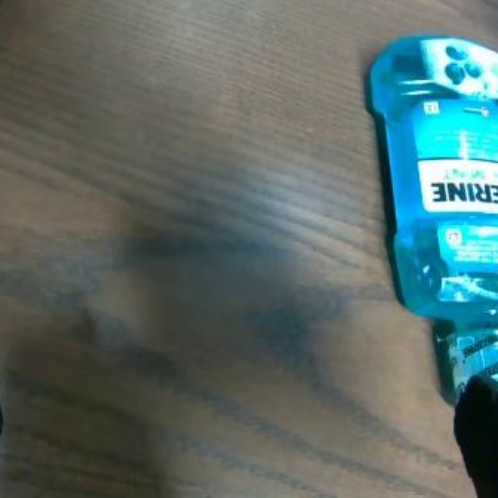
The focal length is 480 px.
how far sideways is the bottle at (470, 200) from the tool tip 102 mm right to line up with the bottle at (470, 200).
Along the direction of approach, how far does the bottle at (470, 200) lie ahead of the tips? Something like 114 mm.
